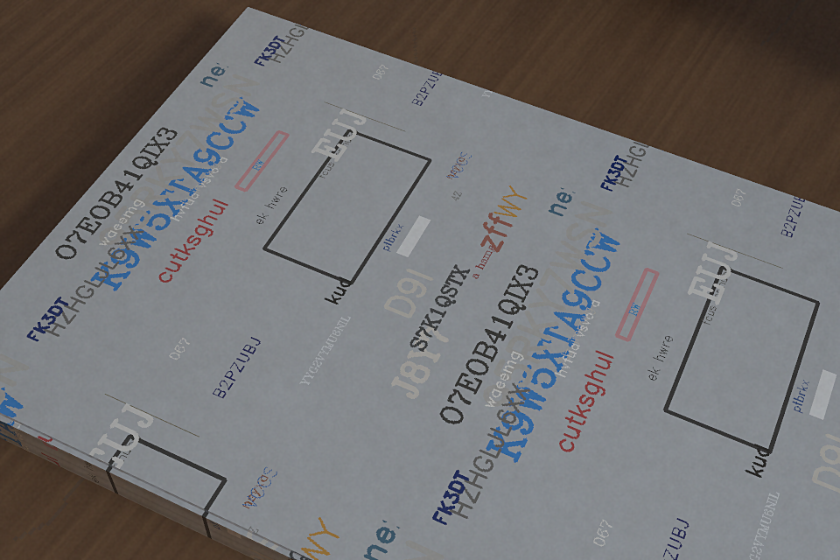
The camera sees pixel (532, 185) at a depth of 250 millimetres.
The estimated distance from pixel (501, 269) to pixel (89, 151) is 102 millimetres.
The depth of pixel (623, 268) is 237 millimetres.
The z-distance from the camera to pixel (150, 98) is 277 millimetres.
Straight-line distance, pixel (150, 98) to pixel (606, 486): 146 millimetres.
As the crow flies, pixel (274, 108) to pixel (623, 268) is 88 millimetres.
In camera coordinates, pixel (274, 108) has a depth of 262 millimetres.
